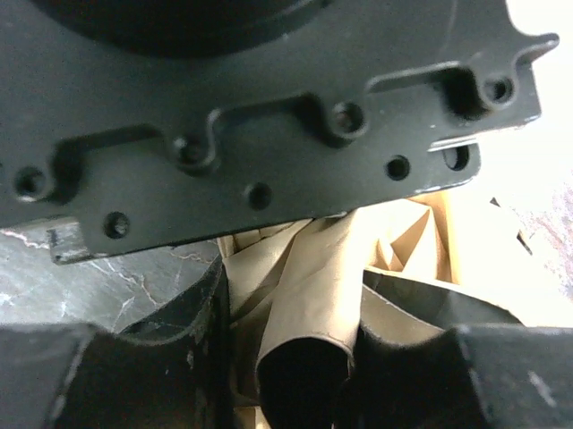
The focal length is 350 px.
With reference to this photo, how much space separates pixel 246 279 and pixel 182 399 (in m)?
0.056

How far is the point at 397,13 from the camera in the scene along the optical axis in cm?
4.3

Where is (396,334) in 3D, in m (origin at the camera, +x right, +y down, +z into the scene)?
(0.020, 0.022, 0.064)

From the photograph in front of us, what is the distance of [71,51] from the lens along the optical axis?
1.57 inches

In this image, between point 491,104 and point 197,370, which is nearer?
point 491,104

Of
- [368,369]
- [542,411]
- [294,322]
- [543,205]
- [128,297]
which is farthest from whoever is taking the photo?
[543,205]

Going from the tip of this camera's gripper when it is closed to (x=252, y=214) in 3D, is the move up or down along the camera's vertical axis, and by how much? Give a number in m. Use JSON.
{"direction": "up", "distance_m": 0.018}

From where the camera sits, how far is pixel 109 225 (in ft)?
0.159

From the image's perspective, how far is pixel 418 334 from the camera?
0.065m

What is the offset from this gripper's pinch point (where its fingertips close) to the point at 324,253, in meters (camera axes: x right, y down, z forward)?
(0.013, -0.007, -0.049)

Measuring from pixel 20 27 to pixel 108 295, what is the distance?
105 mm

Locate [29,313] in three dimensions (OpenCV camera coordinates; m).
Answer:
(-0.082, 0.031, 0.112)

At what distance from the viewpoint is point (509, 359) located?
3.2cm

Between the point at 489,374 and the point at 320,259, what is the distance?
68mm

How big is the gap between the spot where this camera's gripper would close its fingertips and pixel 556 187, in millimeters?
431

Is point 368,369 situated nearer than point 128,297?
Yes

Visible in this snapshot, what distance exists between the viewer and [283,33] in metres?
0.041

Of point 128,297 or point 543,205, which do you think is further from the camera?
point 543,205

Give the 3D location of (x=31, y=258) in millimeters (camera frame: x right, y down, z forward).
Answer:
(-83, 14, 113)

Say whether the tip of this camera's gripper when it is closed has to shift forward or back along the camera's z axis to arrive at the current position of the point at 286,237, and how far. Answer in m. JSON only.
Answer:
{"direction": "back", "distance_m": 0.033}

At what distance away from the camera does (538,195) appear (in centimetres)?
38.3

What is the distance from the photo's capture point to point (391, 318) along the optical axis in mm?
77

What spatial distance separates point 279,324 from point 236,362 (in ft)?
0.120

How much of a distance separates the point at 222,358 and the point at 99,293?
5.8 centimetres

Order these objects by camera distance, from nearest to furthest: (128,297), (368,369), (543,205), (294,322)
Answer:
(368,369) → (294,322) → (128,297) → (543,205)

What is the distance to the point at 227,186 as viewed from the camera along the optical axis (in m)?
0.047
